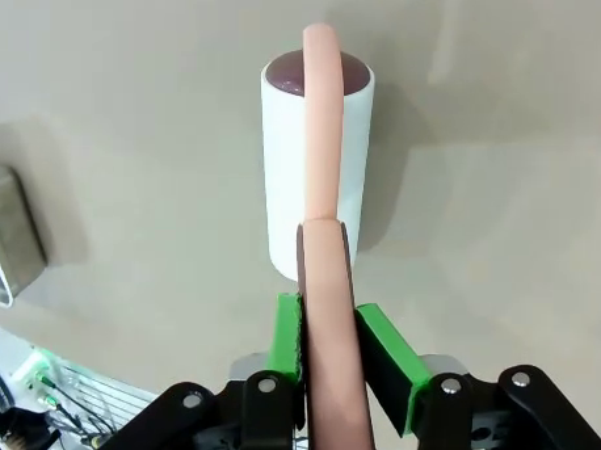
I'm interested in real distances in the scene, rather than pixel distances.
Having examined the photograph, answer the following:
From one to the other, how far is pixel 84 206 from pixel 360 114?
262 millimetres

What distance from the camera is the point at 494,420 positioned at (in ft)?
0.326

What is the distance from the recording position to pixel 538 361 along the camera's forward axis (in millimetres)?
246

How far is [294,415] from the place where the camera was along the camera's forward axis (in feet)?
0.326

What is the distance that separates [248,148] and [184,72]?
0.192 ft

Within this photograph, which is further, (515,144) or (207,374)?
(207,374)

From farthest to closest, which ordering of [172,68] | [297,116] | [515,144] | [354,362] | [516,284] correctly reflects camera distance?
[172,68] → [516,284] → [515,144] → [297,116] → [354,362]

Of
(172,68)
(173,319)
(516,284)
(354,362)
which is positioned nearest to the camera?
(354,362)

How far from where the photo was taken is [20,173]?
375mm

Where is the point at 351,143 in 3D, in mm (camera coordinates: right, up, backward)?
(19, 31, -178)

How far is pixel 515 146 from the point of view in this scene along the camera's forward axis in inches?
7.94

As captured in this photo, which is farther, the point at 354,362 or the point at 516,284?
the point at 516,284

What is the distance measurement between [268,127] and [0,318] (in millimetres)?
558

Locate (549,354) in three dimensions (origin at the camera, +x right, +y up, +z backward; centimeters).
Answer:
(14.1, -7.7, -24.2)

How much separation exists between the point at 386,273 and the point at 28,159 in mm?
310

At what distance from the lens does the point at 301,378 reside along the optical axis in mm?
116

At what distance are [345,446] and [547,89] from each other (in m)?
0.170

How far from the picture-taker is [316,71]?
15.1 cm

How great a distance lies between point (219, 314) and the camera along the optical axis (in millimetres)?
335

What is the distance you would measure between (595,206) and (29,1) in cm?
39.0

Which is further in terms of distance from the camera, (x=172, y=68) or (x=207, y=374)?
(x=207, y=374)

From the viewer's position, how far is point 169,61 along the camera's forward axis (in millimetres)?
259

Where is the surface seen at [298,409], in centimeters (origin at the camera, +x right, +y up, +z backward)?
(-0.1, -4.5, -11.0)
